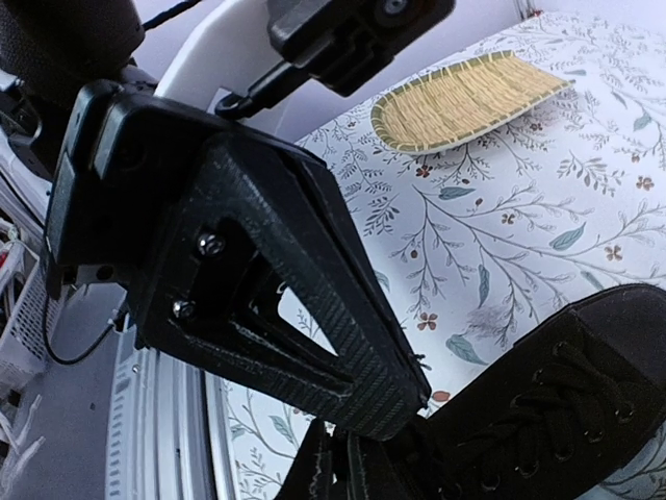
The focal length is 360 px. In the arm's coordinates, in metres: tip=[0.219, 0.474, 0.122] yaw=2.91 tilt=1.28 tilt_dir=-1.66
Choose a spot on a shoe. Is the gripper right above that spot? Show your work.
Shoe: at (569, 405)
Spot straight below the gripper: (339, 430)
Offset right in the picture ≈ 0.074 m
Offset up in the picture ≈ 0.005 m
Picture right, in the arm's axes = (cos(yaw), sin(yaw)) = (cos(2.91), sin(2.91)) = (-0.973, 0.230)
Picture up, in the arm's axes = (-sin(yaw), cos(yaw)) = (-0.230, -0.973)
Move = offset right × picture right + offset up × picture up = 0.074 × (-0.973, 0.230) + 0.005 × (-0.230, -0.973) = (-0.073, 0.012) m
New position = tip + move = (0.219, 0.474) + (-0.073, 0.012) = (0.146, 0.486) m
Distance to move = √((-0.073)² + 0.012²) = 0.074 m
Lined up (within 0.02 m)? 0.074 ≥ 0.02, so no
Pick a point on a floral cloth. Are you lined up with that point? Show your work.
Floral cloth: at (495, 231)
Spot straight below the gripper: (339, 430)
Offset right in the picture ≈ 0.081 m
Offset up in the picture ≈ 0.157 m
Picture right, in the arm's axes = (cos(yaw), sin(yaw)) = (cos(2.91), sin(2.91)) = (-0.973, 0.230)
Picture up, in the arm's axes = (-sin(yaw), cos(yaw)) = (-0.230, -0.973)
Move = offset right × picture right + offset up × picture up = 0.081 × (-0.973, 0.230) + 0.157 × (-0.230, -0.973) = (-0.115, -0.134) m
New position = tip + move = (0.219, 0.474) + (-0.115, -0.134) = (0.104, 0.340) m
Distance to move = √((-0.115)² + (-0.134)²) = 0.177 m
Lined up (within 0.02 m)? 0.177 ≥ 0.02, so no
